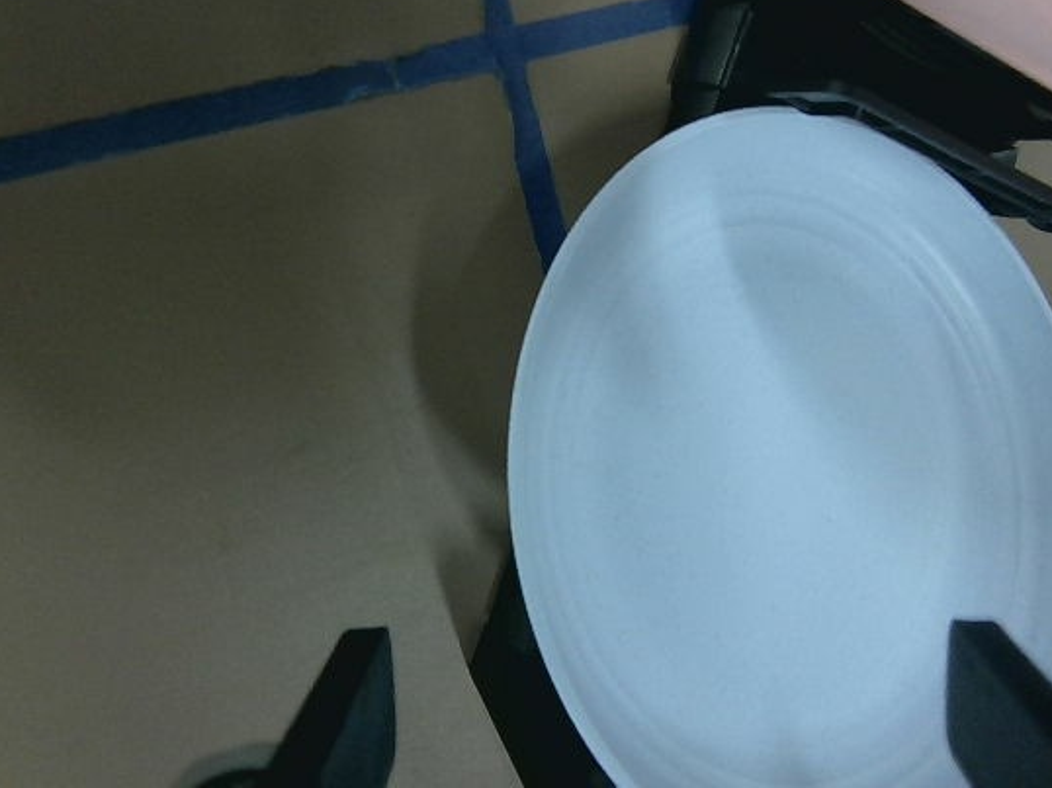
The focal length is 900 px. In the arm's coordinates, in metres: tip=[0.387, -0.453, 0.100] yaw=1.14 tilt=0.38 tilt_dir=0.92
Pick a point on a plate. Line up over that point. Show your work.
Plate: at (802, 440)
Going straight down, the gripper lands at: (533, 500)
Error right in the image ≈ 0.088 m
Error up in the image ≈ 0.001 m
Image right, in the arm's axes = (cos(yaw), sin(yaw)) = (cos(1.14), sin(1.14)) = (0.418, 0.909)
Image up, in the arm's axes = (-sin(yaw), cos(yaw)) = (-0.909, 0.418)
Move = error right × image right + error up × image up = 0.088 × (0.418, 0.909) + 0.001 × (-0.909, 0.418) = (0.036, 0.080) m
New position = tip + move = (0.387, -0.453) + (0.036, 0.080) = (0.423, -0.373) m
Distance to move = √(0.036² + 0.080²) = 0.088 m
Lined up before the move (within 0.02 m)? 0.088 ≥ 0.02, so no
